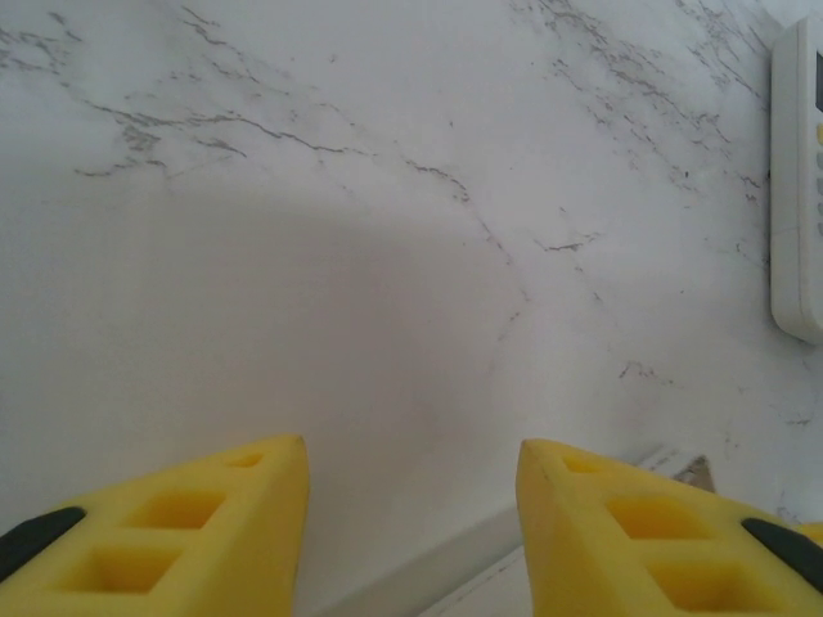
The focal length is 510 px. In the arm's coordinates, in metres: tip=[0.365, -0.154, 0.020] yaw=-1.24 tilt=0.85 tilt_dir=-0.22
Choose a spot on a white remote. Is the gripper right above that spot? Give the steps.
White remote: pixel (799, 48)
Where the gripper would land: (387, 456)
Error right in the image ~ 0.171 m
Error up in the image ~ 0.150 m
Image right, in the arm's axes = (cos(yaw), sin(yaw)) = (cos(-1.24), sin(-1.24)) = (0.325, -0.946)
Image up, in the arm's axes = (-sin(yaw), cos(yaw)) = (0.946, 0.325)
Move = error right * image right + error up * image up = 0.171 * (0.325, -0.946) + 0.150 * (0.946, 0.325) = (0.197, -0.113) m
Target = tip + move = (0.365, -0.154) + (0.197, -0.113) = (0.562, -0.267) m
Distance to move = sqrt(0.197**2 + (-0.113)**2) = 0.227 m
Lined up (within 0.02 m)? 0.227 >= 0.02, so no
